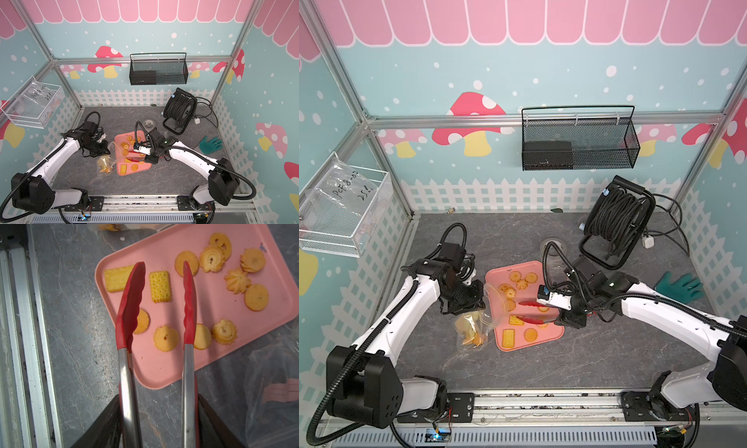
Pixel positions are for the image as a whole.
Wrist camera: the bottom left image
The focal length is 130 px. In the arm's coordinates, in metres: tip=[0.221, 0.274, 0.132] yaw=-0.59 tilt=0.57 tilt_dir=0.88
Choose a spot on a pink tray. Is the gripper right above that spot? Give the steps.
Pink tray: at (157, 371)
Where the gripper would land: (155, 372)
Gap right in the image ~ 0.004 m
Gap up in the image ~ 0.001 m
Image right, in the arm's axes = (cos(yaw), sin(yaw)) = (cos(-0.59), sin(-0.59)) = (0.831, -0.556)
Image up, in the arm's axes = (-sin(yaw), cos(yaw)) = (0.556, 0.831)
Move = gap right * image right + gap up * image up = 0.004 * (0.831, -0.556) + 0.001 * (0.556, 0.831) = (0.004, -0.001) m
New position = tip + move = (0.221, 0.274) + (0.004, -0.001) = (0.225, 0.273) m
Length of the move = sqrt(0.004**2 + (-0.001)**2) = 0.004 m
Lined up (within 0.02 m)? 0.004 < 0.02, so yes
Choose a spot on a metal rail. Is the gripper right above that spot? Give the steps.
Metal rail: at (19, 340)
Where the gripper would land: (155, 372)
Gap right in the image ~ -0.229 m
Gap up in the image ~ 0.048 m
Image right, in the arm's axes = (cos(yaw), sin(yaw)) = (cos(-0.59), sin(-0.59)) = (0.831, -0.556)
Image up, in the arm's axes = (-sin(yaw), cos(yaw)) = (0.556, 0.831)
Move = gap right * image right + gap up * image up = -0.229 * (0.831, -0.556) + 0.048 * (0.556, 0.831) = (-0.164, 0.167) m
New position = tip + move = (0.221, 0.274) + (-0.164, 0.167) = (0.057, 0.441) m
Length of the move = sqrt((-0.164)**2 + 0.167**2) = 0.234 m
Lined up (within 0.02 m)? 0.234 >= 0.02, so no
